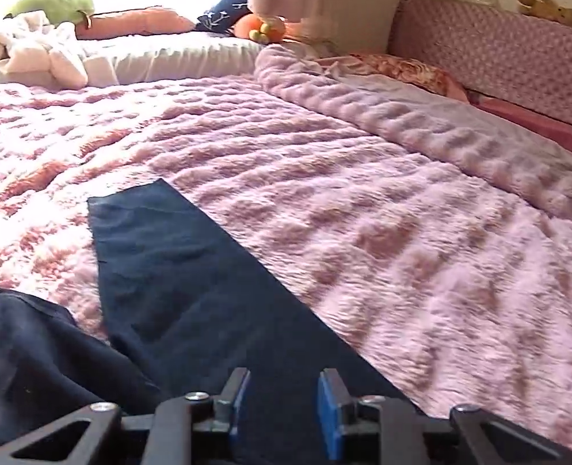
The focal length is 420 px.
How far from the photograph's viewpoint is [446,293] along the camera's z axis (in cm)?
39.5

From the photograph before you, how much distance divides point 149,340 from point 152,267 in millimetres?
100

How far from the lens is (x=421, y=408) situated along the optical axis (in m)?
0.27

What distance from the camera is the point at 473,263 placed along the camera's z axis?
45.3 cm

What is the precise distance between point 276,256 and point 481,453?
1.219 feet

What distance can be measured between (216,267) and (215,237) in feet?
0.18

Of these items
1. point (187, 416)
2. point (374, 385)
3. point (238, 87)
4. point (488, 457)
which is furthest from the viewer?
point (238, 87)

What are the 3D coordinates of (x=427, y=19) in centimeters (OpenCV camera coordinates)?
(71.7, -110.5, 194.4)

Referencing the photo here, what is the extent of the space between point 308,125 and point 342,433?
2.897 feet

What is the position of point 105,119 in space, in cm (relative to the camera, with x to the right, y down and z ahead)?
(-37.6, -24.2, 83.1)

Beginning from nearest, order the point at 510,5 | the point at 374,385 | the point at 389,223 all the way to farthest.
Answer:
the point at 374,385, the point at 389,223, the point at 510,5

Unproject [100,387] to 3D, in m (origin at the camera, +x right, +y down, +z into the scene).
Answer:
(-0.127, 0.102, 0.260)

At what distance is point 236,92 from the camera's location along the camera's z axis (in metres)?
1.20

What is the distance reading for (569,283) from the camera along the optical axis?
1.394 ft

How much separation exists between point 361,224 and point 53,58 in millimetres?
1081

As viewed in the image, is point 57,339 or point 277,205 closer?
point 57,339

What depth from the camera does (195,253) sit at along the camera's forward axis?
1.372 feet

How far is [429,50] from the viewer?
1.94 meters

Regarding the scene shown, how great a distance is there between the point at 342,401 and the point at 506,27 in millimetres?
2120

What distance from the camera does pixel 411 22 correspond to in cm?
200.9

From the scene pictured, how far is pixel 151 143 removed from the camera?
2.290ft

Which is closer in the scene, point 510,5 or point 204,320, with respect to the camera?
point 204,320

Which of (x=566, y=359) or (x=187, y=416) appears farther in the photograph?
(x=566, y=359)
